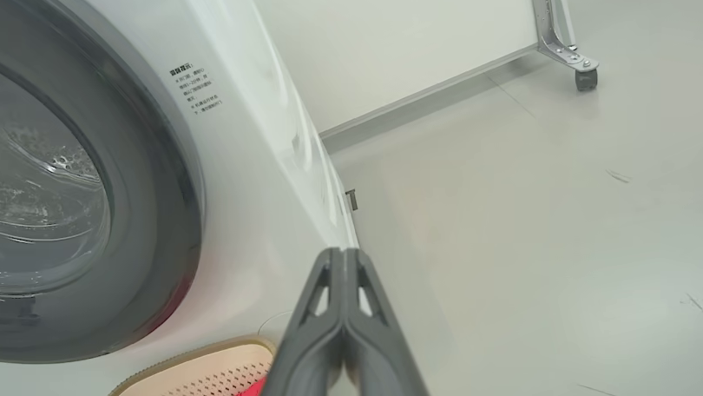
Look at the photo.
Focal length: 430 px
As for the spot at 526,122 and the spot at 699,156, the farther away is the spot at 526,122.
Looking through the camera, the spot at 4,108 is about 15.5 inches away.
Seen from the camera, the spot at 522,191 lies at a depth of 31.8 inches.
The scene depth at the spot at 422,151 is 42.6 inches.
Seen from the camera, of the spot at 655,312 and the spot at 408,137 the further one is the spot at 408,137.
